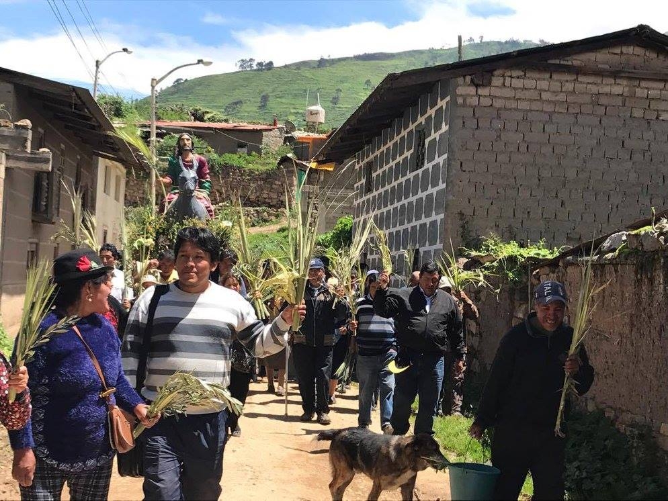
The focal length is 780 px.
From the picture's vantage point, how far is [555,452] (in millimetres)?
4727

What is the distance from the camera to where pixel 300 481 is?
732 centimetres

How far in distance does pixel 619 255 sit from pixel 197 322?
14.5 feet

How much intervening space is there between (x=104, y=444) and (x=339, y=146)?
56.8ft

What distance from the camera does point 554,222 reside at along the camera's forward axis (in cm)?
1388

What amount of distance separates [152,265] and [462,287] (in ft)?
16.4

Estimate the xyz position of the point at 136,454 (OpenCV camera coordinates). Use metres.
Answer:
(-1.09, 1.13, 4.30)

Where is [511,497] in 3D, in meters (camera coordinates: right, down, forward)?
(1.08, 1.51, 4.77)

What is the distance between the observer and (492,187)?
13.7 meters

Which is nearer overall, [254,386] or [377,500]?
[377,500]

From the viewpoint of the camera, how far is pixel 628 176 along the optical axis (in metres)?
14.0

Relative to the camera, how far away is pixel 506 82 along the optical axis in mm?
13727

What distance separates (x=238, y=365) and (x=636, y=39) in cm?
989

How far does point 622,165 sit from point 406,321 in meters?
7.93

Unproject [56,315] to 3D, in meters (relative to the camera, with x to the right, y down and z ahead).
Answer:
(-1.45, 0.34, 4.07)

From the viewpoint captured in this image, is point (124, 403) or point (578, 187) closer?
point (124, 403)

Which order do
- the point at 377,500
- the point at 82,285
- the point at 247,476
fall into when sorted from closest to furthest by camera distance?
the point at 82,285, the point at 377,500, the point at 247,476

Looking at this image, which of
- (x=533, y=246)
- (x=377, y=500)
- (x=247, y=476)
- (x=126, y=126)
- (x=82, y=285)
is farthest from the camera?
(x=533, y=246)

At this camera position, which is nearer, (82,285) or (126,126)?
(82,285)

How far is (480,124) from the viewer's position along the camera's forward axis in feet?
44.8

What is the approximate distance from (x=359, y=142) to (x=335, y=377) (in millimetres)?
10393

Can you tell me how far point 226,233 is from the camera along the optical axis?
9445mm

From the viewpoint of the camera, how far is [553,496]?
4.68 meters
